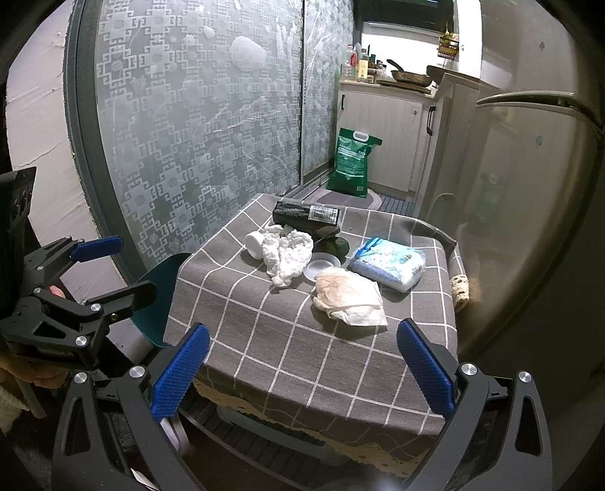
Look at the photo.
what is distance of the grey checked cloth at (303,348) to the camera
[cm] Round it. Maybe 18 centimetres.
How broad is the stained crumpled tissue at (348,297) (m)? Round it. The stained crumpled tissue at (348,297): about 0.06 metres.
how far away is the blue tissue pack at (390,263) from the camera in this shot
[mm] Somewhere near 226 millimetres.
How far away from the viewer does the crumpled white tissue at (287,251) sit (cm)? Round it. 22 centimetres.
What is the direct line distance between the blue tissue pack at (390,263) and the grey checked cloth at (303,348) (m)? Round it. Approximately 0.12 metres.
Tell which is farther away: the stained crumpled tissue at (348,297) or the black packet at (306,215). The black packet is the more distant one.
